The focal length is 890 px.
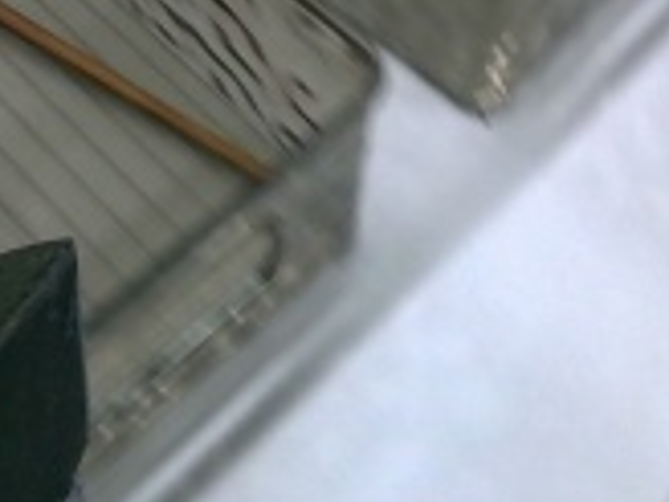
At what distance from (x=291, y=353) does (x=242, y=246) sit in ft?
0.195

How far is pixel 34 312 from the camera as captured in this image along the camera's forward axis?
8.4 centimetres

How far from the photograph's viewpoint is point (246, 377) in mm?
233

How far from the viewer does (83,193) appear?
251 millimetres

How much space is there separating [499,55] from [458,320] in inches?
2.82

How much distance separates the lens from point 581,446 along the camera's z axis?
8.97 inches

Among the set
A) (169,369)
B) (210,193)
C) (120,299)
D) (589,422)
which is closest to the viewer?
(120,299)

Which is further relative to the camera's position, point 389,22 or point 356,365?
point 389,22

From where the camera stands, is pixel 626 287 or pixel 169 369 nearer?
pixel 169 369

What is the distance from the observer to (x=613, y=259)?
24.8 cm

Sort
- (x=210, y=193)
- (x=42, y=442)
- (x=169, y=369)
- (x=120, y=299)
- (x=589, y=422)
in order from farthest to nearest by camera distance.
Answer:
(x=210, y=193) → (x=589, y=422) → (x=169, y=369) → (x=120, y=299) → (x=42, y=442)

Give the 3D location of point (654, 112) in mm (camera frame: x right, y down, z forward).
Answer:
(97, -42, 267)

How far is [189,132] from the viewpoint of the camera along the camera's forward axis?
251 millimetres

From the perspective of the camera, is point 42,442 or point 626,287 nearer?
point 42,442

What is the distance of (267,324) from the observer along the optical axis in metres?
0.235

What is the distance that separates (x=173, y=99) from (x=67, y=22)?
45mm

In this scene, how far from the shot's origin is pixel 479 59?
9.46 inches

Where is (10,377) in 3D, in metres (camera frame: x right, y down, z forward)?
(-0.029, 0.011, 0.079)

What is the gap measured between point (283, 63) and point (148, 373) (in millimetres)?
80

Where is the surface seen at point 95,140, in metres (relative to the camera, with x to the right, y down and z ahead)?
(-0.070, -0.032, 0.257)

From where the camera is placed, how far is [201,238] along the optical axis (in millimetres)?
165

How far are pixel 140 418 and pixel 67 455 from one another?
0.123m

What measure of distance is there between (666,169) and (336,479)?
13.1 centimetres
